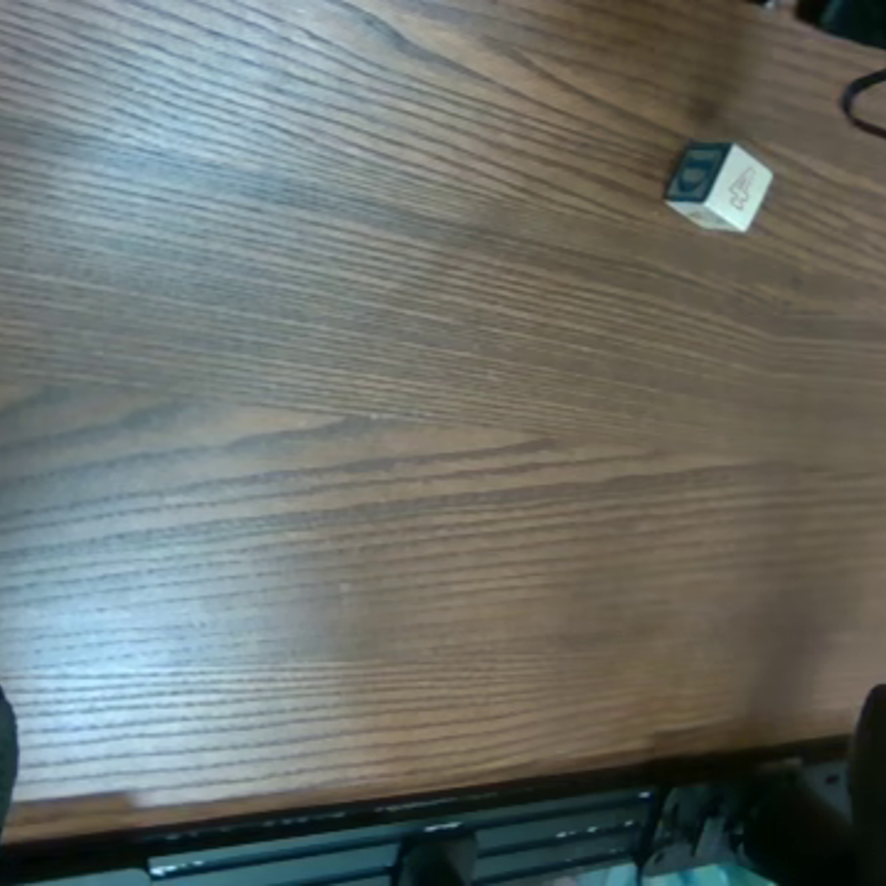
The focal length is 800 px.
Q1. Under 20 cm from my fingertips to the block?
A1. No

